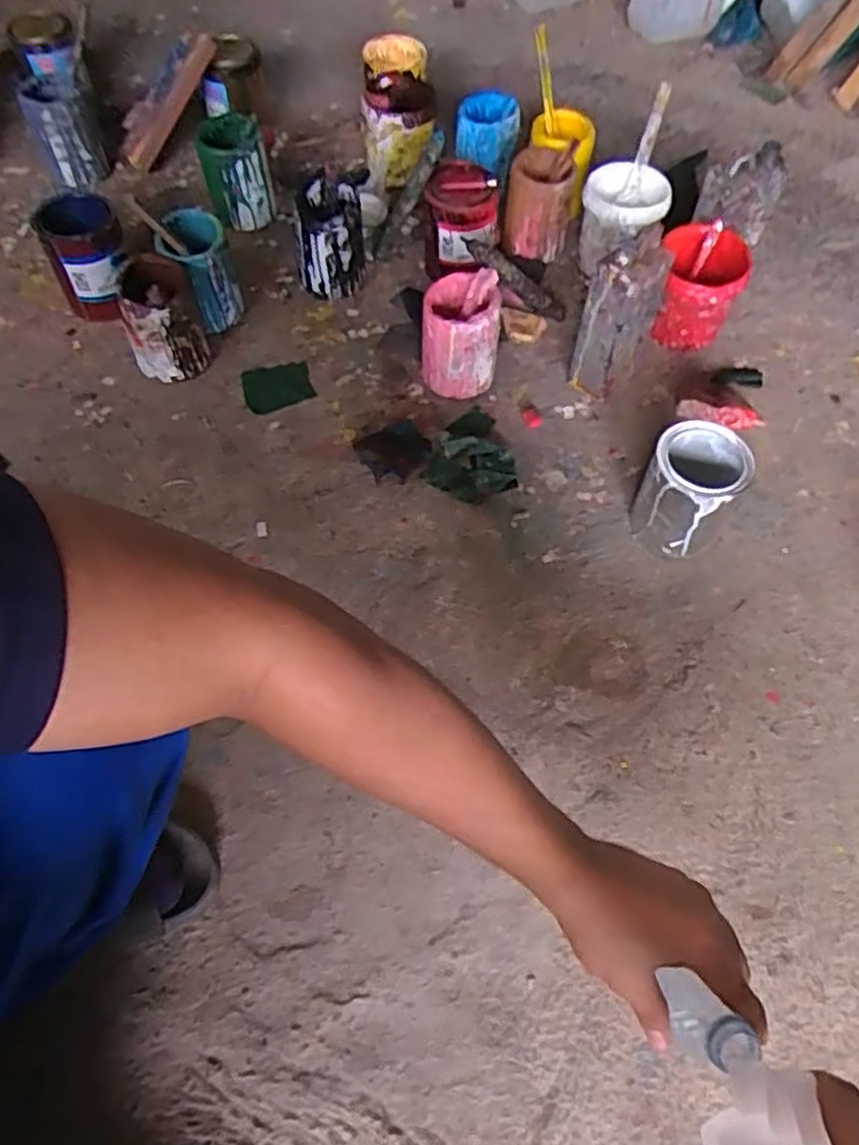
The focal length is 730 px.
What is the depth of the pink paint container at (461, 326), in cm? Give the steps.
Edges: (460, 272), (460, 400)
True size ~ 17.5 cm
Size in the image = 400 - 272 = 128 px
Distance from the camera = focal length * true size / size in the image = 730 * 17.5 / 128 = 99.8 cm
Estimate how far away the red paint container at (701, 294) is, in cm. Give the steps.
Edges: (697, 222), (697, 351)
True size ~ 18.7 cm
Size in the image = 351 - 222 = 129 px
Distance from the camera = focal length * true size / size in the image = 730 * 18.7 / 129 = 105.8 cm
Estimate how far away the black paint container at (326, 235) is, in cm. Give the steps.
Edges: (324, 169), (334, 302)
True size ~ 19.9 cm
Size in the image = sqrt((334 - 324)**2 + (302 - 169)**2) = 133 px
Distance from the camera = focal length * true size / size in the image = 730 * 19.9 / 133 = 109.2 cm
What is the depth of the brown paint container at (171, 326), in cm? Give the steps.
Edges: (139, 254), (181, 382)
True size ~ 18.1 cm
Size in the image = sqrt((181 - 139)**2 + (382 - 254)**2) = 135 px
Distance from the camera = focal length * true size / size in the image = 730 * 18.1 / 135 = 97.9 cm
